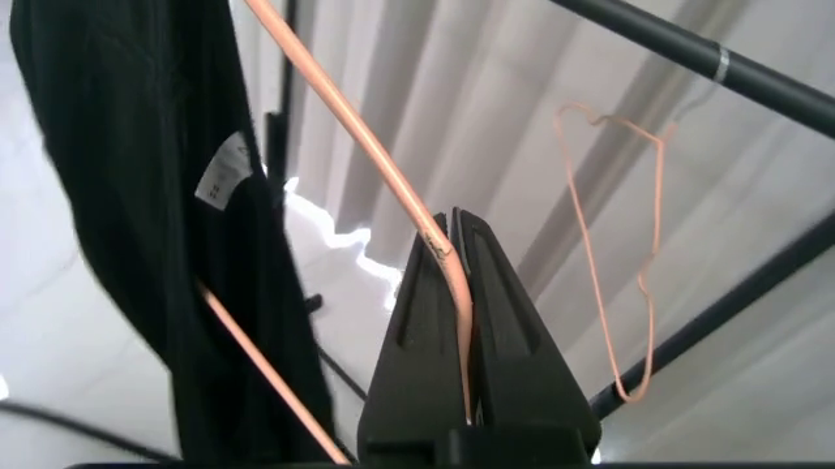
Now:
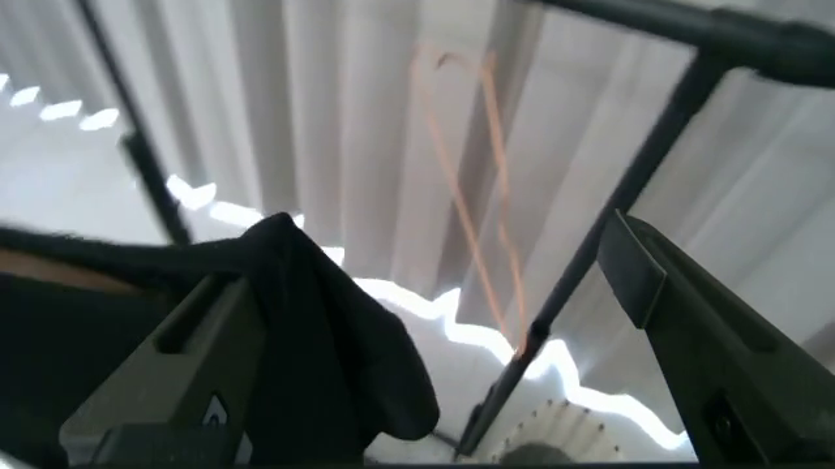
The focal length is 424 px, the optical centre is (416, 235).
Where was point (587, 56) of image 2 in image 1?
[708, 151]
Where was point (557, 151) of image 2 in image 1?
[651, 233]
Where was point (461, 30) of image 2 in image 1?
[589, 99]
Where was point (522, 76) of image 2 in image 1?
[636, 154]
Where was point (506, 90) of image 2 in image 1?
[616, 163]
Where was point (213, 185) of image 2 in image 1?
[296, 179]
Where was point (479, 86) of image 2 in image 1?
[590, 153]
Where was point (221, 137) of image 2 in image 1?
[322, 137]
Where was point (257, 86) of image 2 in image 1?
[375, 101]
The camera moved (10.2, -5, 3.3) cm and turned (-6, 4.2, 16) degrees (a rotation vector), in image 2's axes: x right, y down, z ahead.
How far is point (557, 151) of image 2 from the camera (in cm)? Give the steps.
Match in image 1: (651, 233)
Lens distortion: small
Without the rotation = (651, 233) rotated by (6, -4.2, -16) degrees = (600, 131)
Disparity in x = 600 − 557 = 43 px
Pixels from centre = 600 − 416 = 184 px
Depth = (focal length × move right − pixels from centre × move ahead) / disparity = (424 × 10.2 − 184 × 3.3) / 43 = (4324.8 − 607.2) / 43 = 3717.6 / 43 = 86.5 cm
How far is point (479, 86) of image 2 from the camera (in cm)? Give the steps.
Match in image 1: (590, 153)
Lens distortion: small
Without the rotation = (590, 153) rotated by (6, -4.2, -16) degrees = (525, 68)
Disparity in x = 525 − 479 = 46 px
Pixels from centre = 525 − 416 = 109 px
Depth = (focal length × move right − pixels from centre × move ahead) / disparity = (424 × 10.2 − 109 × 3.3) / 46 = (4324.8 − 359.7) / 46 = 3965.1 / 46 = 86.2 cm
